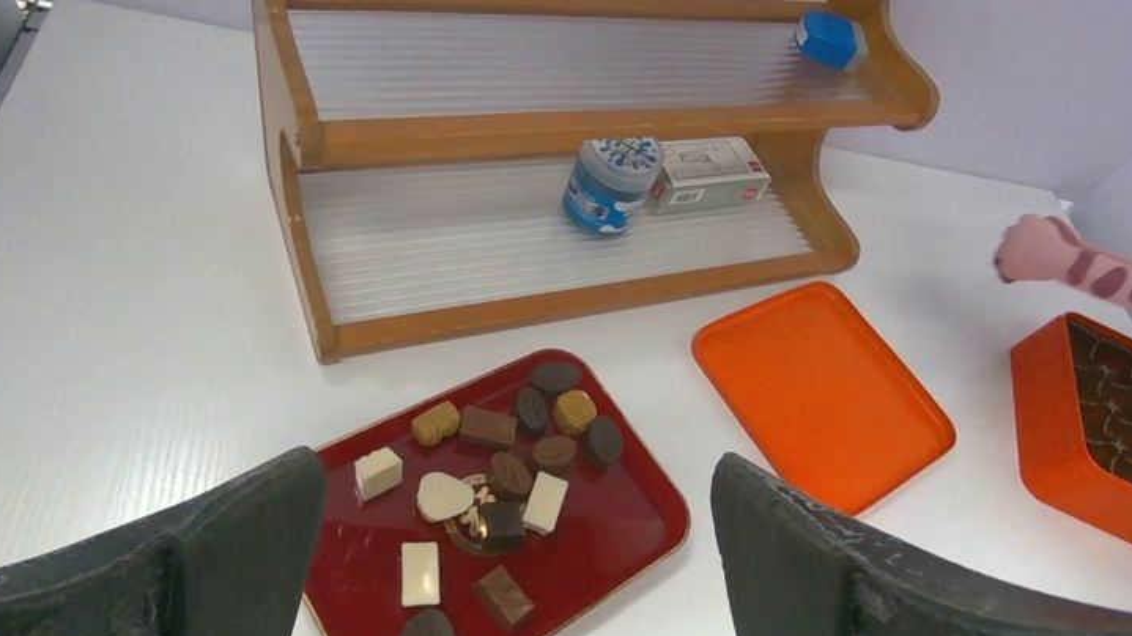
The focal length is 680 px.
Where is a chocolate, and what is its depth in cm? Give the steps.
Location: (501, 594)
Endpoints: (485, 577), (521, 620)
Size in the image = sqrt((521 - 485)^2 + (620 - 577)^2) = 56 px
Actual size ≈ 3.3 cm
Distance from the camera = focal length * actual size / size in the image = 680 * 3.3 / 56 = 40.1 cm
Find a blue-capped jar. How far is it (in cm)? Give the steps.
Location: (616, 166)
Endpoints: (573, 166), (646, 193)
Size in the image = sqrt((646 - 573)^2 + (193 - 166)^2) = 78 px
Actual size ≈ 6.1 cm
Distance from the camera = focal length * actual size / size in the image = 680 * 6.1 / 78 = 53.2 cm
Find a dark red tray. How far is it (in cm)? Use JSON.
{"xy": [621, 528], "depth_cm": 45.4}
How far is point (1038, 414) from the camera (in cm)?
59.3
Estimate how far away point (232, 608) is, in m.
0.105
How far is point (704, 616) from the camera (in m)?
0.442
